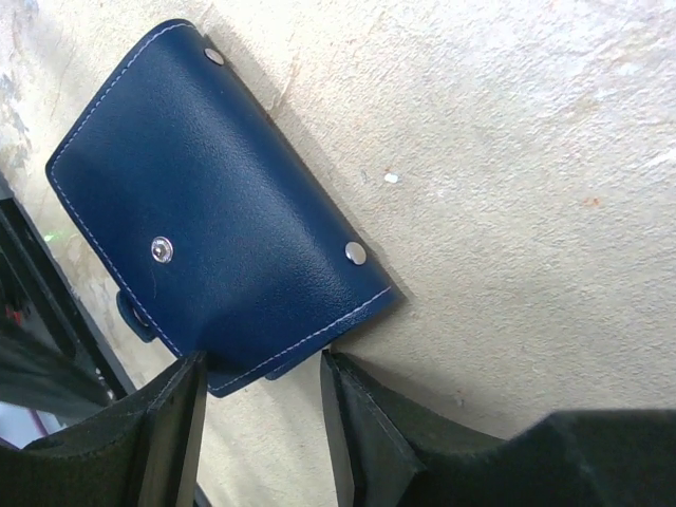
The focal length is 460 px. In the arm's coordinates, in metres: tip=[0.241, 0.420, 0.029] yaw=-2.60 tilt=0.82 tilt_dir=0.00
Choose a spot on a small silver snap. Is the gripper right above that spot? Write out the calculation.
Small silver snap: at (162, 247)
Where the gripper would land: (263, 371)
Error right in the image ~ -0.035 m
Error up in the image ~ 0.036 m
Image right, in the arm's axes = (cos(yaw), sin(yaw)) = (cos(-2.60), sin(-2.60)) = (-0.857, -0.516)
Image up, in the arm's axes = (-sin(yaw), cos(yaw)) = (0.516, -0.857)
Move = error right * image right + error up * image up = -0.035 * (-0.857, -0.516) + 0.036 * (0.516, -0.857) = (0.049, -0.013) m
Target = tip + move = (0.241, 0.420) + (0.049, -0.013) = (0.290, 0.407) m
Length of the move = sqrt(0.049**2 + (-0.013)**2) = 0.051 m
Lined up (within 0.02 m)? 0.051 >= 0.02, so no
